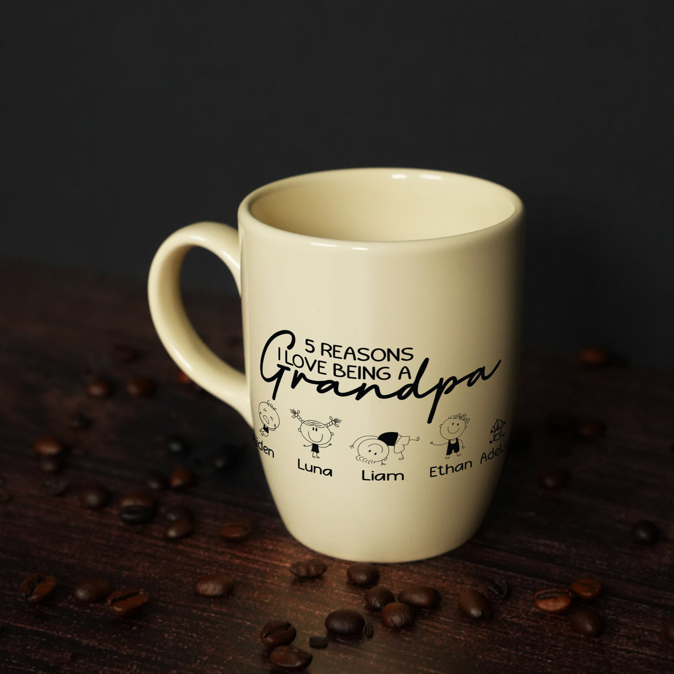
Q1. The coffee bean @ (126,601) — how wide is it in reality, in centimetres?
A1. 0.8 centimetres

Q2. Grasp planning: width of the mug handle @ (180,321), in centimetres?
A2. 2.8 centimetres

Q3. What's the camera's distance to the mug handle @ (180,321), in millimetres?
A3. 410 millimetres

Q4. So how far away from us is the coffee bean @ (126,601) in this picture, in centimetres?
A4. 37.1 centimetres

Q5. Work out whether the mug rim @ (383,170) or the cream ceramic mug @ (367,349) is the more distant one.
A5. the mug rim

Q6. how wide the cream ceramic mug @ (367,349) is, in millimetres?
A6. 110 millimetres

